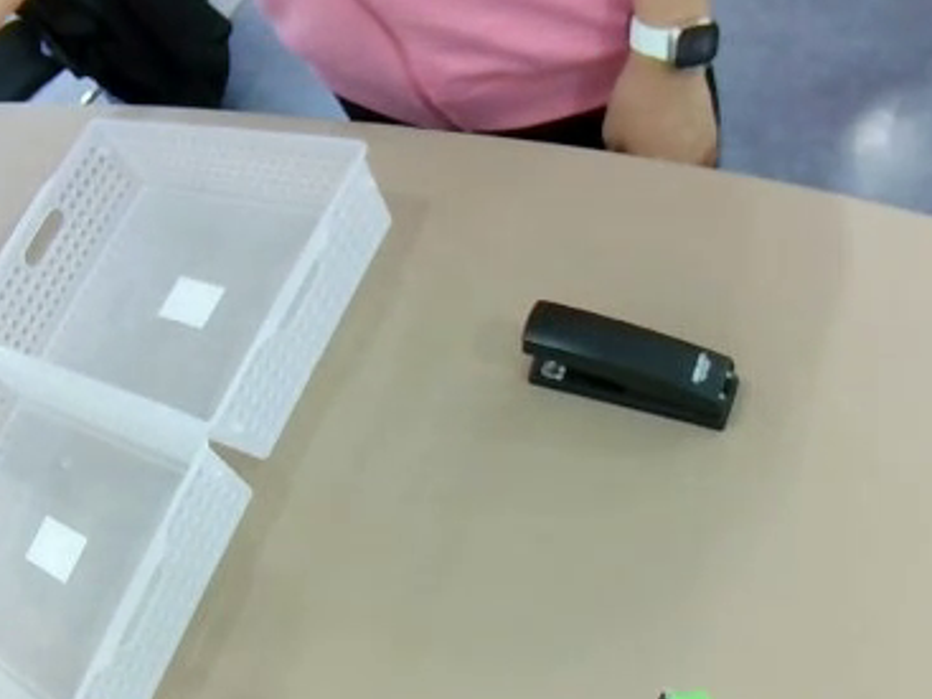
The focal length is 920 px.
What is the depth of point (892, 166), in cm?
147.9
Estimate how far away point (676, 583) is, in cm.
46.0
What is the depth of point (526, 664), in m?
0.47
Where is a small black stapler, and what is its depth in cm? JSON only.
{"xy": [590, 354], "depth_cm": 47.5}
